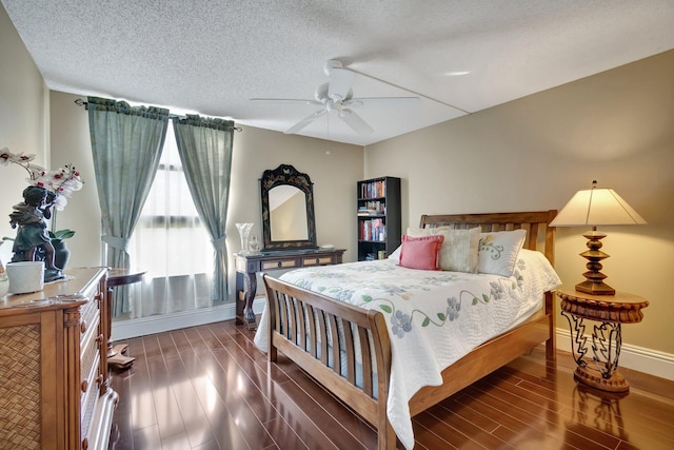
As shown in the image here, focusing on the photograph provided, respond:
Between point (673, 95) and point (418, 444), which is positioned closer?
point (418, 444)

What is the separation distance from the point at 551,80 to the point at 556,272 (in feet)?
5.90

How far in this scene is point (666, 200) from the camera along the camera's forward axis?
2.38 meters

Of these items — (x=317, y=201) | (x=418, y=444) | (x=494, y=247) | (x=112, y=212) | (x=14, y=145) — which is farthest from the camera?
(x=317, y=201)

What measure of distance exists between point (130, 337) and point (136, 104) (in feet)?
8.26

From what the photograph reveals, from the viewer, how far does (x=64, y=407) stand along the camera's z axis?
3.61ft

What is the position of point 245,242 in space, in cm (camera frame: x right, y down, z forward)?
(-115, 23, 391)

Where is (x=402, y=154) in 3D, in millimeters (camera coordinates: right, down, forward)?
(977, -1048, 4590)

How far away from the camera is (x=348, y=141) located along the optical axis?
4980 millimetres

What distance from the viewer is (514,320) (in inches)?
94.0

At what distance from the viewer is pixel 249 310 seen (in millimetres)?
3596

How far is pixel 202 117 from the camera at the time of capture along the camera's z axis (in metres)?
3.69

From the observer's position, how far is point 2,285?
3.71 feet

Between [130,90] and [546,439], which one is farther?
[130,90]

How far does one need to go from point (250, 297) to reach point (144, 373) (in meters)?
1.24

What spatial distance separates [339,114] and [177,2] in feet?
4.18

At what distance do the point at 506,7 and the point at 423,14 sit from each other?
1.58ft

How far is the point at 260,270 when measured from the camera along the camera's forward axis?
3.62 metres

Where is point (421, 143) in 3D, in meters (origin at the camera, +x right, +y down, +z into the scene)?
(1.18, -1.13, 4.30)

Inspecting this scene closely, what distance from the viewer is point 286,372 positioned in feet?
8.34

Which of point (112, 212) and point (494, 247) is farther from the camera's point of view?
point (112, 212)

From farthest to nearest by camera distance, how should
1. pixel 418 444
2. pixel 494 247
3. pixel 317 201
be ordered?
1. pixel 317 201
2. pixel 494 247
3. pixel 418 444

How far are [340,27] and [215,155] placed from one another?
2.36 m
